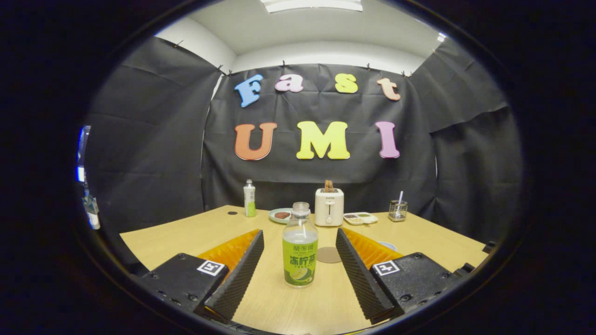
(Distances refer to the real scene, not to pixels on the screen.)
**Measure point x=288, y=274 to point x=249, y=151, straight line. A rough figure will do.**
approx 914mm

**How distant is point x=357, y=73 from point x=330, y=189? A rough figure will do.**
It comes to 1219mm.

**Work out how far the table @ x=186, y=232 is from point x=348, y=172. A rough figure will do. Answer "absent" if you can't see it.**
The distance is about 926mm.

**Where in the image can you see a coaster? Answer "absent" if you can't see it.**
x=328, y=255

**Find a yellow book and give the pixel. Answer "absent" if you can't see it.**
absent

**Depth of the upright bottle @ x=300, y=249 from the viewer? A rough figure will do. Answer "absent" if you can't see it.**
I'd say 199mm.

